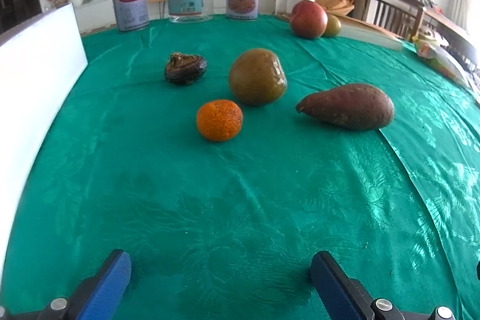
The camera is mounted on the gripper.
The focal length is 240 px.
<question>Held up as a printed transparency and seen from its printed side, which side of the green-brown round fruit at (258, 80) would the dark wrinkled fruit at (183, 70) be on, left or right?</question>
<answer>left</answer>
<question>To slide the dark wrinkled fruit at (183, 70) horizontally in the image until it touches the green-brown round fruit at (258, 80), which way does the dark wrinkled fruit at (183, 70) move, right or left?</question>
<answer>right</answer>
